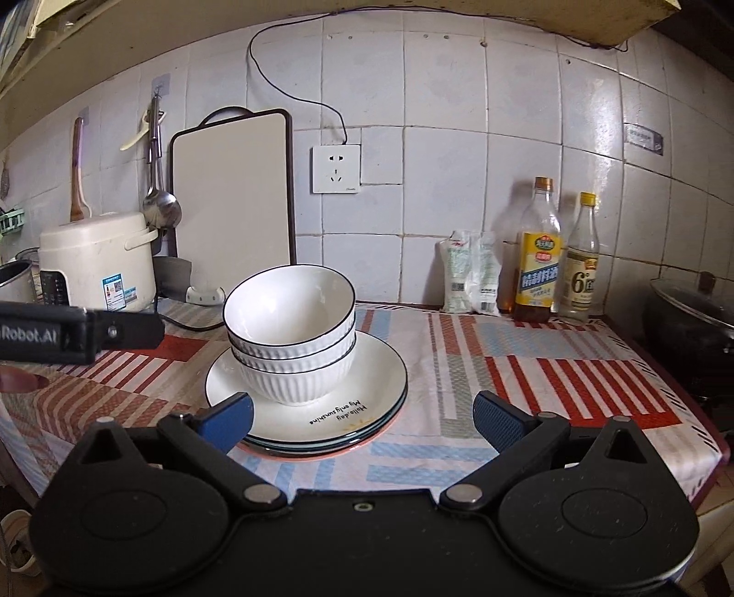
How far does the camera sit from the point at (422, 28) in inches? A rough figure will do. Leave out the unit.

17

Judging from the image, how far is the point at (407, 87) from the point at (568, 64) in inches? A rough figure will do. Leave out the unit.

13

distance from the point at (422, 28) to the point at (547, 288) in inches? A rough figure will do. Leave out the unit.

21

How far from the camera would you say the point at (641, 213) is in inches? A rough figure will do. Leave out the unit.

20

